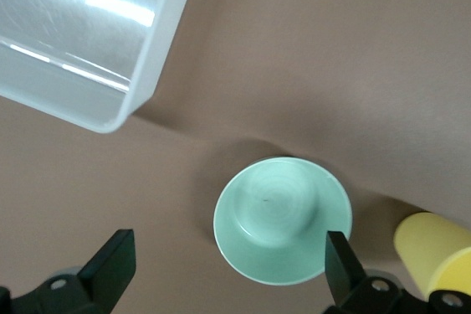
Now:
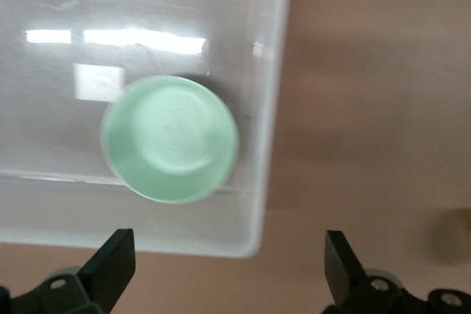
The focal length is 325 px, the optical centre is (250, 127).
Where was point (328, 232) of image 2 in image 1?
on the gripper
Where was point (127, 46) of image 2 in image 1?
out of view
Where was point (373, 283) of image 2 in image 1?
on the gripper
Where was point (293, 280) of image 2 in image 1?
[182, 229]
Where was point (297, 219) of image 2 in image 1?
[205, 154]
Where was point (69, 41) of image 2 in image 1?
out of view
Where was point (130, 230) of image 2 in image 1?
on the gripper
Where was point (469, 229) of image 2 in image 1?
[396, 225]
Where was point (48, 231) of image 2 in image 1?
out of view
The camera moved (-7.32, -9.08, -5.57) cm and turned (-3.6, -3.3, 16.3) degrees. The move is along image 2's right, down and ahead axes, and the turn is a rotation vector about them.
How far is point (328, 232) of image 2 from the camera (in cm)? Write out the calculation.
Same point in image 1: it moves with the camera, so can't triangulate
Depth by eye ≈ 14.6 cm
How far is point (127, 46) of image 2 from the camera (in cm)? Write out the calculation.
Same point in image 1: out of view, so can't triangulate
Depth by eye ≈ 31.6 cm
